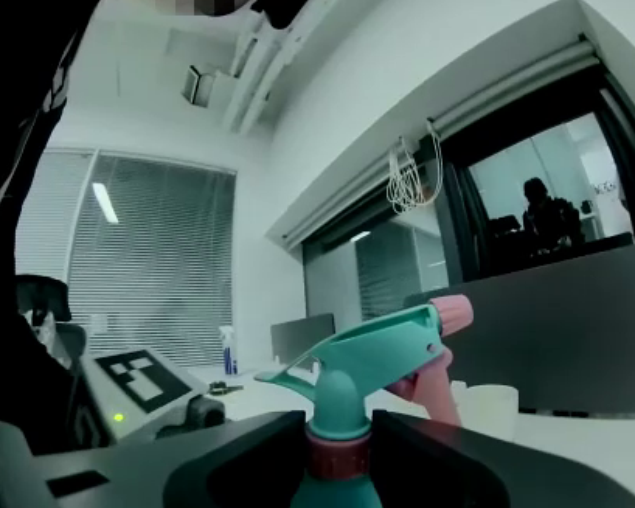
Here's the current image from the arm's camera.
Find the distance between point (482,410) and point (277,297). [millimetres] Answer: 1735 millimetres
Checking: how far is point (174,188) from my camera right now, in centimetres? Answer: 171.6 centimetres
